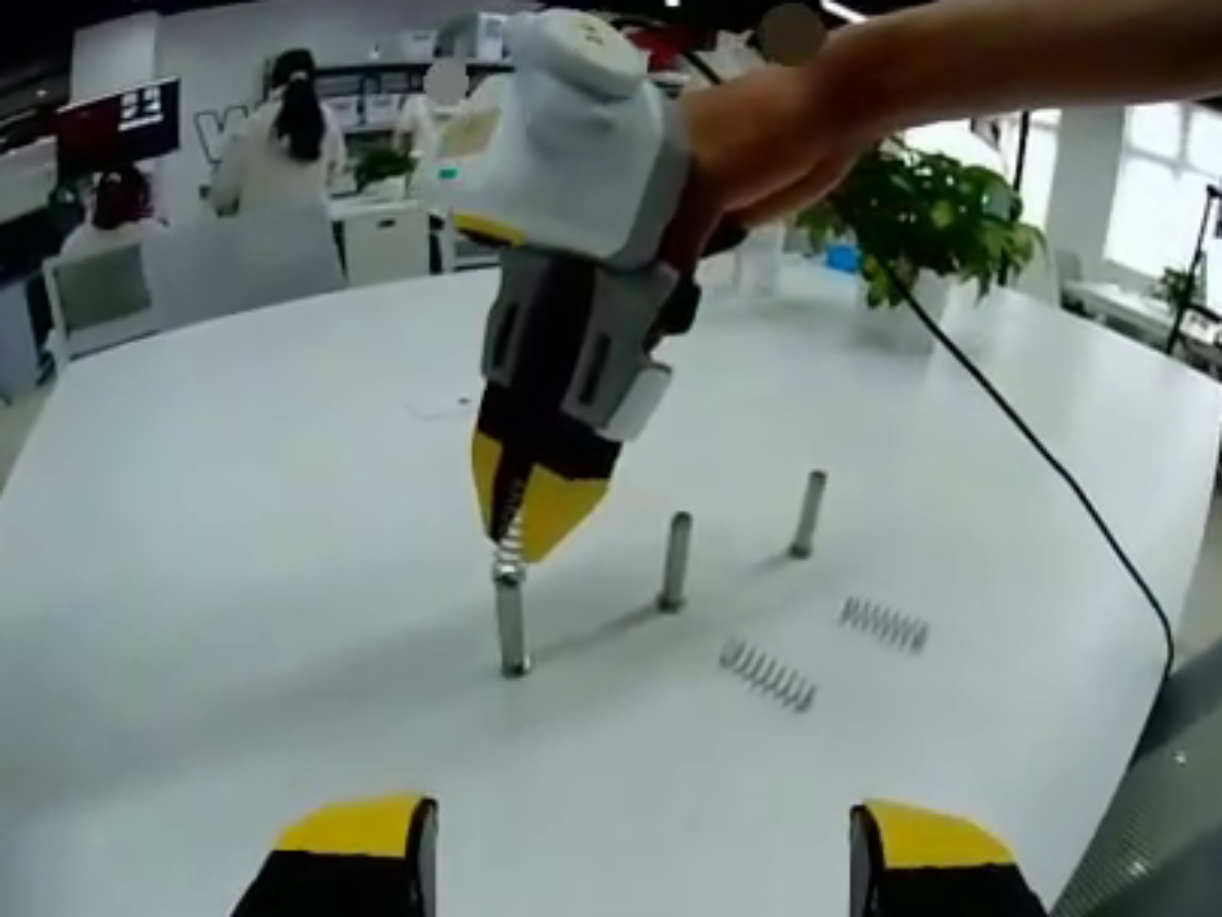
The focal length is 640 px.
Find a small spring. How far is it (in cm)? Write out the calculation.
Position in the image: (763, 670)
Opposite edges: (722, 648), (811, 701)
Span in the image = sqrt((811 - 722)^2 + (701 - 648)^2) = 104 px
Actual span ≈ 5.4 cm
Distance = focal length * actual span / span in the image = 640 * 5.4 / 104 = 33.2 cm
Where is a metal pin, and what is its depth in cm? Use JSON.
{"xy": [815, 485], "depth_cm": 38.6}
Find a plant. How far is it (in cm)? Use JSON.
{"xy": [918, 213], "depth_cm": 74.9}
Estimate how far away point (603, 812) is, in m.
0.243
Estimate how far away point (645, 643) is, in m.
0.333
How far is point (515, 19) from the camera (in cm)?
14.5
